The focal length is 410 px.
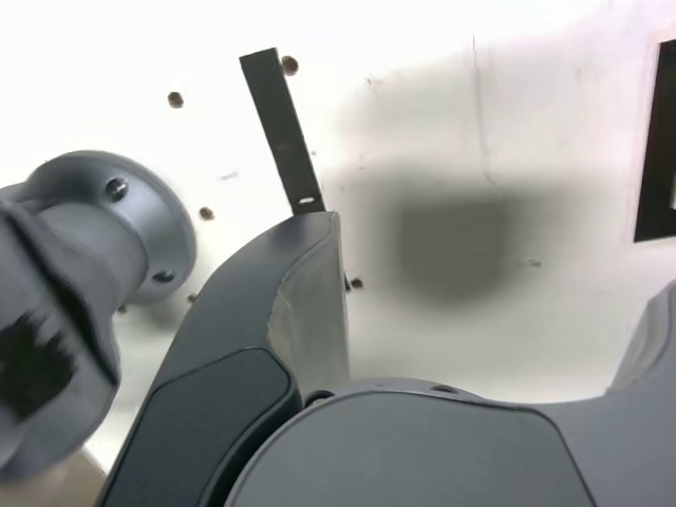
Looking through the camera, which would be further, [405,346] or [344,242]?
[405,346]

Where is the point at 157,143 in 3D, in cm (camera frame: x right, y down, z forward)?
(-9.9, -6.2, 22.9)

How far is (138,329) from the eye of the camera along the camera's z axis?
0.307 meters

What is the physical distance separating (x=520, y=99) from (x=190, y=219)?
0.195m

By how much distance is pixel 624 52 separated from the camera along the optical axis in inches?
7.41

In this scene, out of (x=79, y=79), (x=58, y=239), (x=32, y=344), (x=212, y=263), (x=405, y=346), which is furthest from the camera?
(x=405, y=346)

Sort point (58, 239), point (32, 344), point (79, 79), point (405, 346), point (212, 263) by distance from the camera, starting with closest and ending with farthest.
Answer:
point (32, 344) < point (58, 239) < point (79, 79) < point (212, 263) < point (405, 346)

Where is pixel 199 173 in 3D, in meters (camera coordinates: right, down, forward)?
(-0.078, -0.046, 0.237)

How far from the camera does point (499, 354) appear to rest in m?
0.291

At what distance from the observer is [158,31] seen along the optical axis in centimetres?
19.9

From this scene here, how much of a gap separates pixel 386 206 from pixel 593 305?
0.151 meters

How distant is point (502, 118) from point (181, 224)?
18.8cm

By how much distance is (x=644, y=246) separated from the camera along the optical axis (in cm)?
23.8

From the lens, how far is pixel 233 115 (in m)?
0.218

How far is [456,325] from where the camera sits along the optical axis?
28.1 cm

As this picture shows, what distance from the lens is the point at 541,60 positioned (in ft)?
0.633

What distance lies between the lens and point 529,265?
25.1 centimetres

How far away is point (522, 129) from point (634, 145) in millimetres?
58

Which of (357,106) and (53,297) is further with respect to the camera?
(357,106)

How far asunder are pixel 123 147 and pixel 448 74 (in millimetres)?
180

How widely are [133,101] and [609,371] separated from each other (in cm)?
35.3

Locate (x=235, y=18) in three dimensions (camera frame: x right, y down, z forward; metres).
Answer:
(-0.047, -0.112, 0.194)

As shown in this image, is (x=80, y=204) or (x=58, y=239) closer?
(x=58, y=239)
